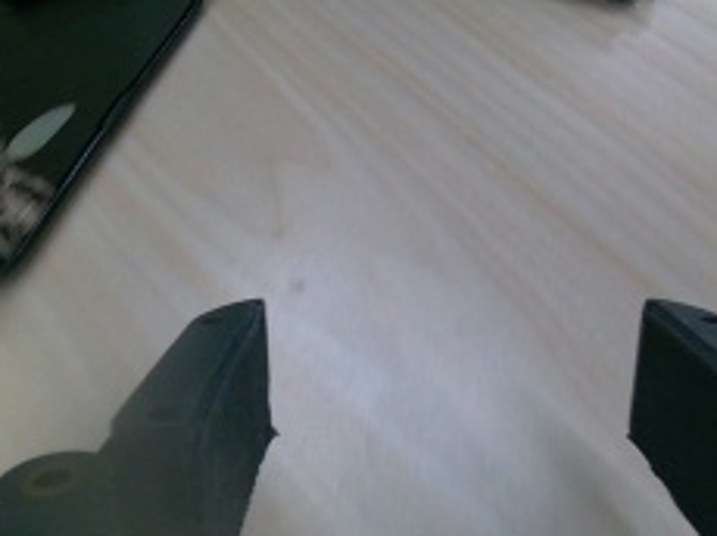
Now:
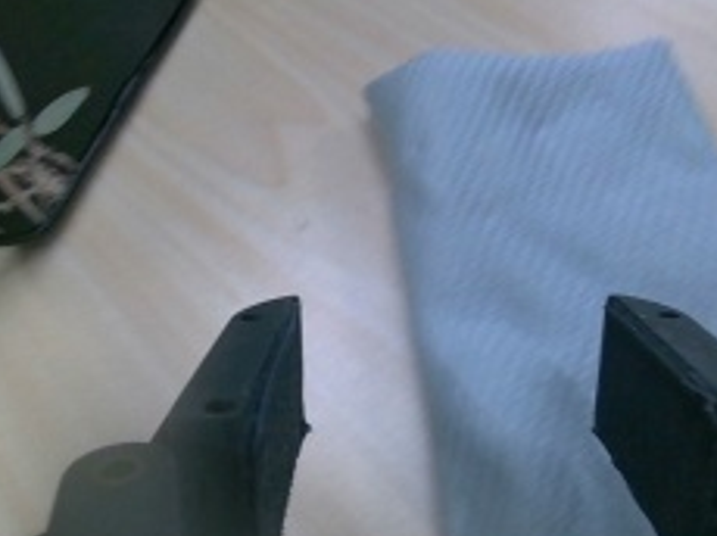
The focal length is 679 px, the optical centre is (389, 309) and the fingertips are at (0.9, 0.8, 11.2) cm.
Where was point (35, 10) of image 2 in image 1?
[21, 20]
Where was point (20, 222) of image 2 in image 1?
out of view
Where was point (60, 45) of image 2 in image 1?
[47, 58]
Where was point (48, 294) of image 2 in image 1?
[9, 333]
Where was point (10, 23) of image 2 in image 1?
out of view
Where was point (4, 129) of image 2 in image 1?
out of view
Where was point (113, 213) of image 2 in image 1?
[89, 246]
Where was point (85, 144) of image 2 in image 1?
[66, 168]
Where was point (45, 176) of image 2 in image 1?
[17, 203]
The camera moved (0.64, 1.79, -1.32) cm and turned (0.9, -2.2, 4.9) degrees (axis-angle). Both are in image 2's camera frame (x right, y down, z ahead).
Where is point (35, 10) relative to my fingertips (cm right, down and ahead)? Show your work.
In image 1: (21, 20)
Lens distortion: small
With the camera's turn undone = (21, 20) rotated by (-0.9, 2.2, -4.9) degrees = (34, 69)
Disparity in y = 69 - 10 = 59 px
Pixels from centre = 69 - 309 = -240 px
Depth = (focal length × move down - pixels from centre × move ahead) / disparity = (679 × 1.79 - (-240) × (-1.32)) / 59 = (1215.41 - 316.8) / 59 = 898.61 / 59 = 15.2 cm
Right of the camera = (x - centre x) × depth / focal length = (35 - 389) × 15.2 / 679 = -7.9 cm
Down from the camera = (y - centre y) × depth / focal length = (10 - 309) × 15.2 / 679 = -6.7 cm
From the fingertips = (right, down, depth) - fingertips = (-7.9, -6.7, 15.2) - (0.9, 0.8, 11.2) = (-8.8, -7.5, 4.0) cm
Between the fingers? no
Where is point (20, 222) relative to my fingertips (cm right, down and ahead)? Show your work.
In image 1: out of view, so can't triangulate
Depth by eye ≈ 15.4 cm
Right of the camera = (x - centre x) × depth / focal length = (20 - 389) × 15.4 / 679 = -8.4 cm
Down from the camera = (y - centre y) × depth / focal length = (222 - 309) × 15.4 / 679 = -2.0 cm
From the fingertips = (right, down, depth) - fingertips = (-8.4, -2.0, 15.4) - (0.9, 0.8, 11.2) = (-9.3, -2.8, 4.2) cm
Between the fingers? no
